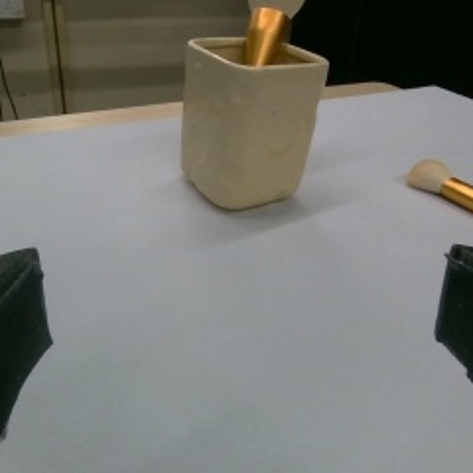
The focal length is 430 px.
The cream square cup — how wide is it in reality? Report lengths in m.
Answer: 0.095
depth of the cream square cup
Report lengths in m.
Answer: 0.279
